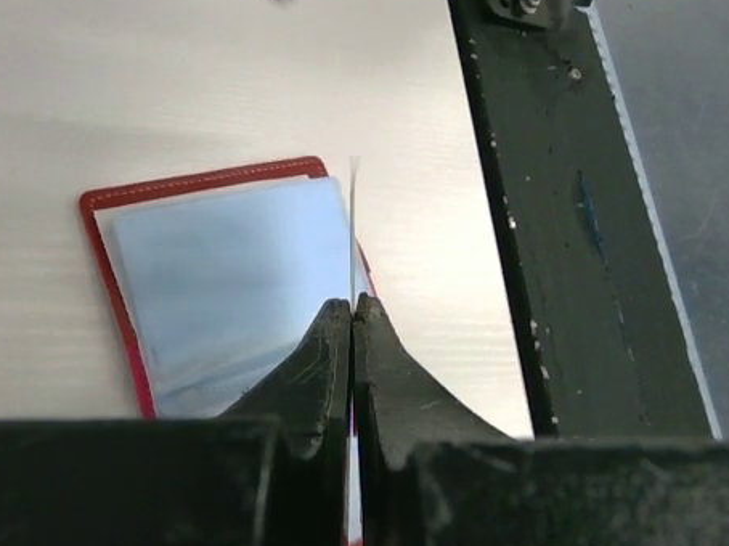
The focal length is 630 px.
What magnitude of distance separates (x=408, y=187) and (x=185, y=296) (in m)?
0.128

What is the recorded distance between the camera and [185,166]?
0.242m

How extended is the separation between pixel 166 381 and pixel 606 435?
7.62 inches

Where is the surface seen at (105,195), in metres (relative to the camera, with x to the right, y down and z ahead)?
(-0.093, -0.028, 0.222)

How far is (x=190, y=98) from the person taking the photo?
0.824 ft

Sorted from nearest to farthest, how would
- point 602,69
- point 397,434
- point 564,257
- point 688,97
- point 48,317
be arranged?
point 397,434, point 48,317, point 564,257, point 602,69, point 688,97

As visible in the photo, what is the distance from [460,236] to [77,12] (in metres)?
0.195

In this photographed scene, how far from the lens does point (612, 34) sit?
0.438m

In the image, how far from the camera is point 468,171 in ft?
1.068

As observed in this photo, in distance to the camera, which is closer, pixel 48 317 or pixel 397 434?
pixel 397 434

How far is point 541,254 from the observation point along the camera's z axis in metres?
0.334

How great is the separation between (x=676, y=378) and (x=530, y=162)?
14.6 cm

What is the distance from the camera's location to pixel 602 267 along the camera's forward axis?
13.93 inches

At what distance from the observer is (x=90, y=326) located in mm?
209

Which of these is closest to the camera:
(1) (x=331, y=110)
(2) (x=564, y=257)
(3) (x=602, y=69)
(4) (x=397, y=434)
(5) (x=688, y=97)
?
(4) (x=397, y=434)

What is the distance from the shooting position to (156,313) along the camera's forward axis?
21.2 centimetres

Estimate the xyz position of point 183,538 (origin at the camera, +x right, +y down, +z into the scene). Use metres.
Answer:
(-0.009, 0.013, 0.031)

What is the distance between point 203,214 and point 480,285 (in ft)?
0.469

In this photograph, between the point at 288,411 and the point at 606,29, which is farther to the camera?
the point at 606,29

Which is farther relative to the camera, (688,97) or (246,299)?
(688,97)

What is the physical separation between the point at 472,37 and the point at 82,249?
25.0 centimetres

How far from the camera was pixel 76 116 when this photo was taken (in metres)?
0.225

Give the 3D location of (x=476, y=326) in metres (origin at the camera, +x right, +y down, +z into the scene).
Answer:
(0.052, 0.025, 0.298)
